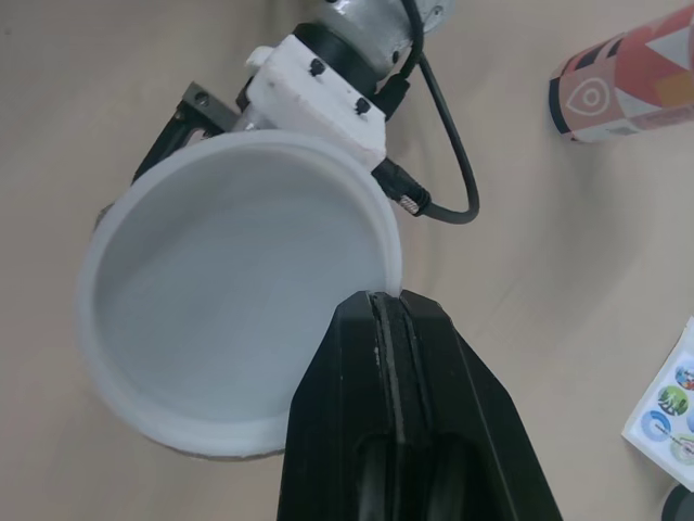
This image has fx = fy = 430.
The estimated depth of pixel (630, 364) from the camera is 38.0 centimetres.
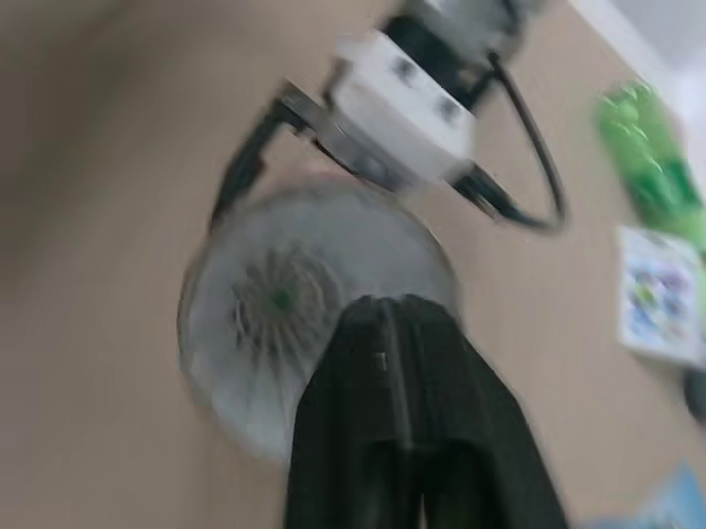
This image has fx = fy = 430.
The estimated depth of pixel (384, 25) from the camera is 18.6 centimetres.
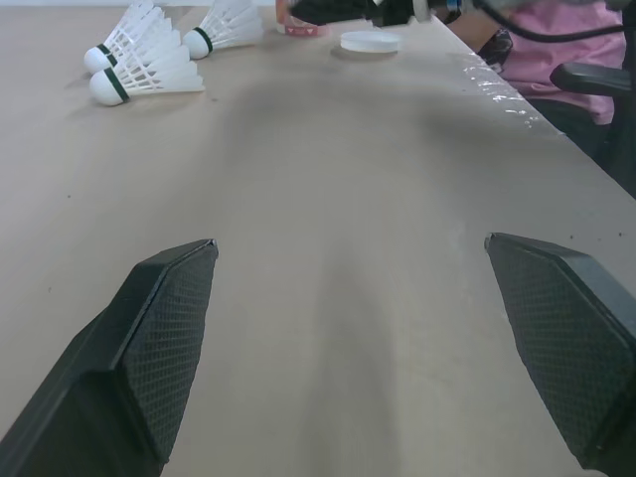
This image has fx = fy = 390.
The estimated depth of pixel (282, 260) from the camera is 17.9 centimetres.
